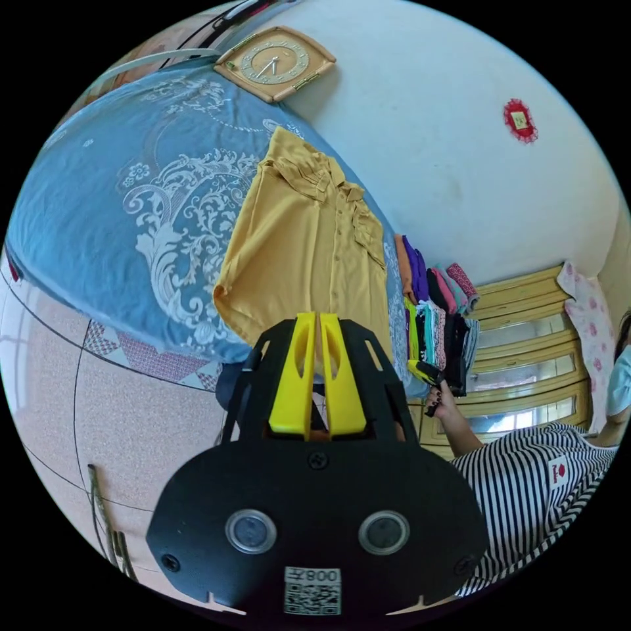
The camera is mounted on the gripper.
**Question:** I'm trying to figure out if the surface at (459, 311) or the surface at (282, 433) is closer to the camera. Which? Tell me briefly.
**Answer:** The surface at (282, 433) is closest.

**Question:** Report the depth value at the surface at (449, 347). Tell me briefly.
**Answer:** It's about 115.2 centimeters away.

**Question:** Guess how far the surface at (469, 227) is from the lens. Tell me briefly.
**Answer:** About 110.2 centimeters from the camera.

